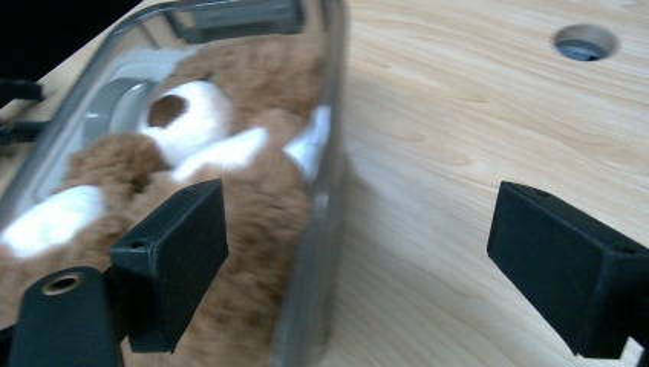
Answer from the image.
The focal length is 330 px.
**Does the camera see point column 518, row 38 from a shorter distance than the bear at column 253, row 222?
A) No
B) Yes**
A

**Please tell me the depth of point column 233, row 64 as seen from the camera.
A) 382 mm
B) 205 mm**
B

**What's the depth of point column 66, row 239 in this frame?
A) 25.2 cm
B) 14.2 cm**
B

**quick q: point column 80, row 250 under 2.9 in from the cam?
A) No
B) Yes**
A

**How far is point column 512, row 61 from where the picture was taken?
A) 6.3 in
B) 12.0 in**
B

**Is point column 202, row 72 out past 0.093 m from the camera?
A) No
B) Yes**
B

